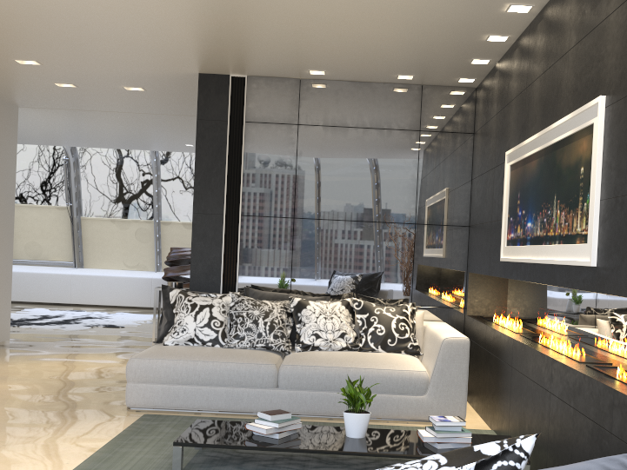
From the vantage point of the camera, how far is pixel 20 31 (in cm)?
625

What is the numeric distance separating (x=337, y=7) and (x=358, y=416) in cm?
265

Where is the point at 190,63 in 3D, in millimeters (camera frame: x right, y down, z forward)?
(-1084, -1518, 6994)

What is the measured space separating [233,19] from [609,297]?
3.18m

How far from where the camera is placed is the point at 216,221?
24.0 feet

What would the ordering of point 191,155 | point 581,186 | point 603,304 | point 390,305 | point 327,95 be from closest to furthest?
point 581,186
point 603,304
point 390,305
point 327,95
point 191,155

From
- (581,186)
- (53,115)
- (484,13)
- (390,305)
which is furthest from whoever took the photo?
(53,115)

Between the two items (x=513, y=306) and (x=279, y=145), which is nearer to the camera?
(x=513, y=306)

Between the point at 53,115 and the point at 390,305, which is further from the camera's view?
the point at 53,115

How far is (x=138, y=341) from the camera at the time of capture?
1011 centimetres

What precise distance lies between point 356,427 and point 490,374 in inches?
68.5

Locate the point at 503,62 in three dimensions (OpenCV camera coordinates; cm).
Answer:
(149, -136, 606)

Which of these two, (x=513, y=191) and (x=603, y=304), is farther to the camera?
(x=513, y=191)

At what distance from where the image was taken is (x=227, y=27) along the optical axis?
5.77m

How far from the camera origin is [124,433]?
5.17 meters

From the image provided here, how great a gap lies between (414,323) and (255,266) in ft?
5.27

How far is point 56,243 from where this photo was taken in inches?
607

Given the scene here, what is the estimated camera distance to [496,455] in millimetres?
1466

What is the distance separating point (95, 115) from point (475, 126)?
17.2ft

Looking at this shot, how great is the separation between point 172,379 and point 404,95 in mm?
3384

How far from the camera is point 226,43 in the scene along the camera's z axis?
6.24m

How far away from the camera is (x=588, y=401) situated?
3565 mm

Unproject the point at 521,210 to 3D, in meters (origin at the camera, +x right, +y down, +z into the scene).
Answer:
(1.40, -0.16, 5.12)
